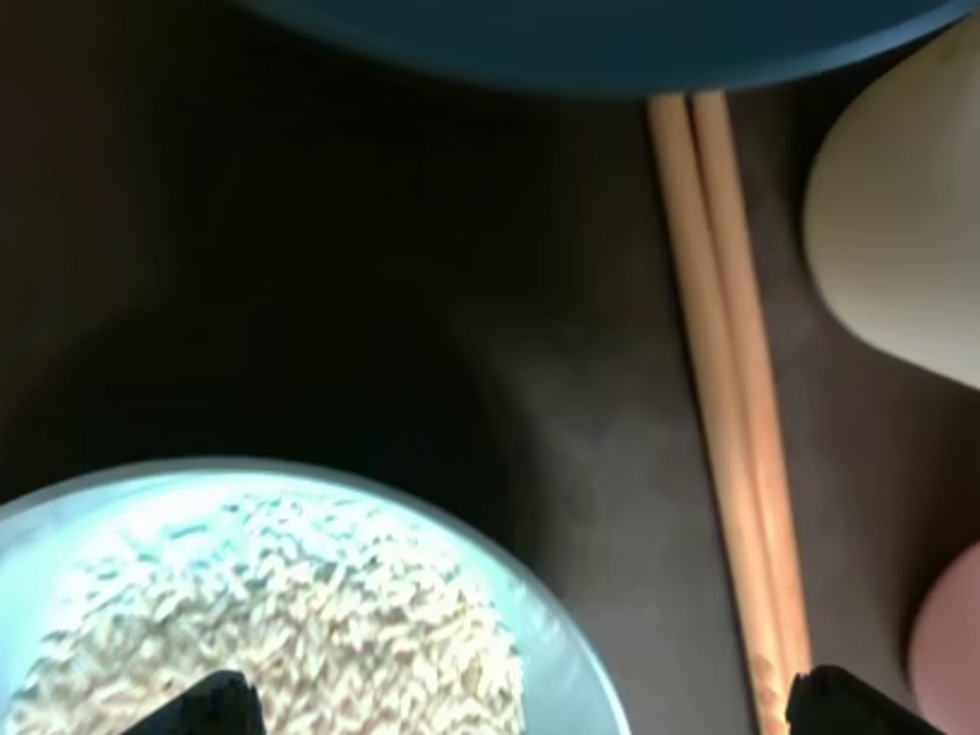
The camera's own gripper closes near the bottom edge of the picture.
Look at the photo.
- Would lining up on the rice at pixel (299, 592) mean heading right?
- Nope
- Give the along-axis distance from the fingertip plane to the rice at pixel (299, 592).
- 0.045 m along the approach axis.
